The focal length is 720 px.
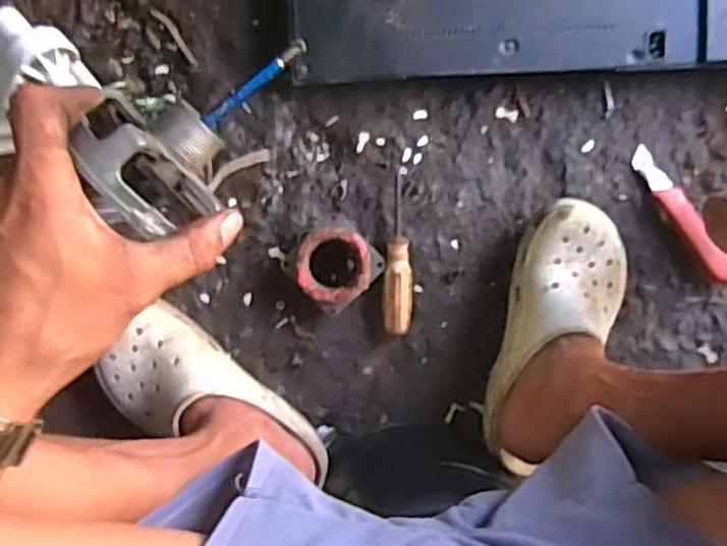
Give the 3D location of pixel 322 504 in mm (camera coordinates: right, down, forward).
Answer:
(-29, 164, 506)

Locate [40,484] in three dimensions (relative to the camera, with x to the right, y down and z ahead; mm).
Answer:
(-198, 129, 438)

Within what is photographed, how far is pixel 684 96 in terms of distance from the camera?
711mm

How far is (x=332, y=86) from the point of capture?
696 mm

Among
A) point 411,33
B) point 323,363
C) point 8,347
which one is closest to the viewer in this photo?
point 8,347

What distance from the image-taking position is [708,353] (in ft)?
2.393

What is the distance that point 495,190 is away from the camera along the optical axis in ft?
2.346

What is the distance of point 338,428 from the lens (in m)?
0.722

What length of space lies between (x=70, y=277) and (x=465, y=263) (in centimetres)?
48.0

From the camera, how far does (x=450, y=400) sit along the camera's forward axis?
2.389ft

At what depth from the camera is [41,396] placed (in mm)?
302

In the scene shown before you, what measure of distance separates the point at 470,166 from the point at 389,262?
12.6 centimetres

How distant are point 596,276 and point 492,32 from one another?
0.246 m

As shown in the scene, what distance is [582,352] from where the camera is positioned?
0.616 meters

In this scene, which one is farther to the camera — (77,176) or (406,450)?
(406,450)

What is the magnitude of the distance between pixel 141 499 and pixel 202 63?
0.410 m

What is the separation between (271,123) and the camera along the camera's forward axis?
700mm

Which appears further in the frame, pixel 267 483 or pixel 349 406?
pixel 349 406

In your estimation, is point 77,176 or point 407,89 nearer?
point 77,176

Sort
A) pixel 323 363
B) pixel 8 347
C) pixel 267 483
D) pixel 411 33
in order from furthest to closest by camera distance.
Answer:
pixel 323 363, pixel 411 33, pixel 267 483, pixel 8 347

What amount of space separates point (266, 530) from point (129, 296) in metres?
0.226

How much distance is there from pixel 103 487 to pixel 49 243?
0.250 metres

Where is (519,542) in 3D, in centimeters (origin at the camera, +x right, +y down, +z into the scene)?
(10.2, 17.5, 46.6)
